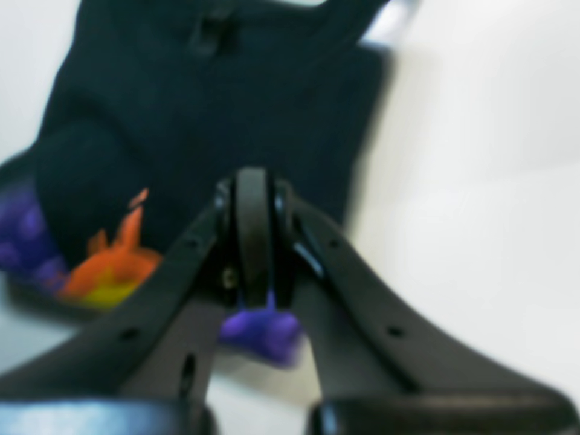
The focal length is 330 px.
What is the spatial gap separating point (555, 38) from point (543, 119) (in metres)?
0.072

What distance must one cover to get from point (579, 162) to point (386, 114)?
12.6cm

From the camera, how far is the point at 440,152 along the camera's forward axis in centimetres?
22.8

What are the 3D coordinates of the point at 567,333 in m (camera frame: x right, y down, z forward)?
(0.157, 0.066, 0.199)

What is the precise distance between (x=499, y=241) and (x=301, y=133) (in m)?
0.143

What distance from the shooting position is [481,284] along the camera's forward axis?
0.671ft

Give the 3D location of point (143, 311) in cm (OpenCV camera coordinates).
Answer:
(-2.8, 1.8, 6.1)

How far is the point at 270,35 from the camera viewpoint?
0.258m

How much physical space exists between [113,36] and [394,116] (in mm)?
226

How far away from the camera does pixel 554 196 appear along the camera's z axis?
0.221 m

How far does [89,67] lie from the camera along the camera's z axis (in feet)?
0.791

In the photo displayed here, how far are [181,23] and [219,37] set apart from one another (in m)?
0.035

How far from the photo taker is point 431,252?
0.686 ft

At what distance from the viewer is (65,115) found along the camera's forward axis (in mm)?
228

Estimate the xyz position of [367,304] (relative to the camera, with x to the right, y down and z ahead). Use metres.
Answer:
(0.015, 0.017, 0.064)

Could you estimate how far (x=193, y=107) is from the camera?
0.241 meters

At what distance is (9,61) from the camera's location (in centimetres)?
24.2

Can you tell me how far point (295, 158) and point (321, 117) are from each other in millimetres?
36
